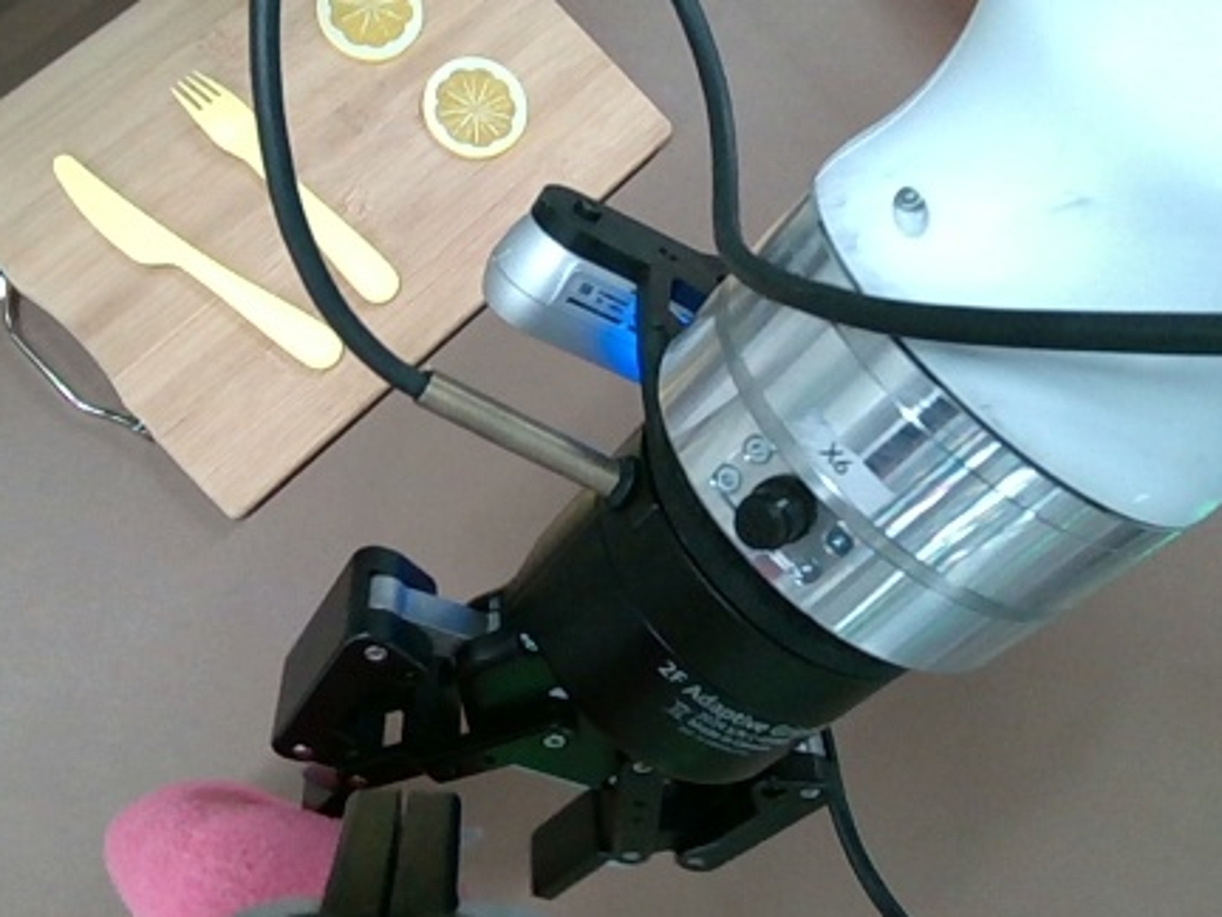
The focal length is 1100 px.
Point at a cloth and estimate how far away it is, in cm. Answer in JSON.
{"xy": [193, 858], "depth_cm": 28.9}
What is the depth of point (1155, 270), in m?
0.168
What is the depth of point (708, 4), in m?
0.671
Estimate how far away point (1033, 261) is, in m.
0.178
